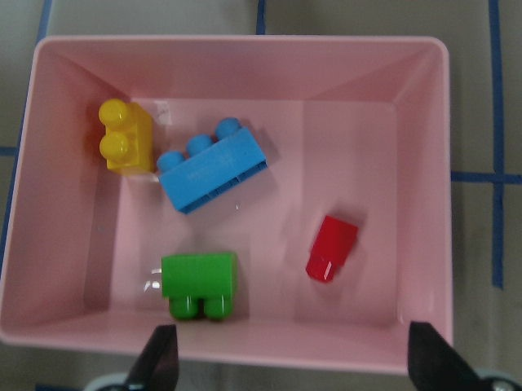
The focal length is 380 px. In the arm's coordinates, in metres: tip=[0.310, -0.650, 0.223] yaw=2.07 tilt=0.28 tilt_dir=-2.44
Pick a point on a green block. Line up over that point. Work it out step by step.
Green block: pixel (192, 277)
Going straight down, the gripper lands at: (289, 288)
Offset right in the picture ≈ -0.090 m
Offset up in the picture ≈ 0.015 m
Picture right, in the arm's axes = (cos(yaw), sin(yaw)) = (cos(2.07), sin(2.07)) = (-0.479, 0.878)
Picture up, in the arm's axes = (-sin(yaw), cos(yaw)) = (-0.878, -0.479)
Move = offset right · picture right + offset up · picture up = -0.090 · (-0.479, 0.878) + 0.015 · (-0.878, -0.479) = (0.030, -0.086) m
New position = tip + move = (0.310, -0.650) + (0.030, -0.086) = (0.340, -0.736) m
Distance to move = √(0.030² + (-0.086)²) = 0.091 m
Lined up before moving (within 0.02 m)? 0.091 ≥ 0.02, so no
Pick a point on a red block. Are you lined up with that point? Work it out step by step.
Red block: pixel (334, 242)
Going straight down, the gripper lands at: (289, 288)
Offset right in the picture ≈ 0.046 m
Offset up in the picture ≈ 0.044 m
Picture right, in the arm's axes = (cos(yaw), sin(yaw)) = (cos(2.07), sin(2.07)) = (-0.479, 0.878)
Picture up, in the arm's axes = (-sin(yaw), cos(yaw)) = (-0.878, -0.479)
Move = offset right · picture right + offset up · picture up = 0.046 · (-0.479, 0.878) + 0.044 · (-0.878, -0.479) = (-0.061, 0.019) m
New position = tip + move = (0.310, -0.650) + (-0.061, 0.019) = (0.249, -0.631) m
Distance to move = √((-0.061)² + 0.019²) = 0.064 m
Lined up (within 0.02 m)? 0.064 ≥ 0.02, so no
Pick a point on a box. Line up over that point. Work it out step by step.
Box: pixel (347, 114)
Going straight down, the gripper lands at: (289, 288)
Offset right in the picture ≈ 0.065 m
Offset up in the picture ≈ 0.175 m
Picture right, in the arm's axes = (cos(yaw), sin(yaw)) = (cos(2.07), sin(2.07)) = (-0.479, 0.878)
Picture up, in the arm's axes = (-sin(yaw), cos(yaw)) = (-0.878, -0.479)
Move = offset right · picture right + offset up · picture up = 0.065 · (-0.479, 0.878) + 0.175 · (-0.878, -0.479) = (-0.185, -0.027) m
New position = tip + move = (0.310, -0.650) + (-0.185, -0.027) = (0.125, -0.677) m
Distance to move = √((-0.185)² + (-0.027)²) = 0.187 m
Lined up before moving (within 0.02 m)? 0.187 ≥ 0.02, so no
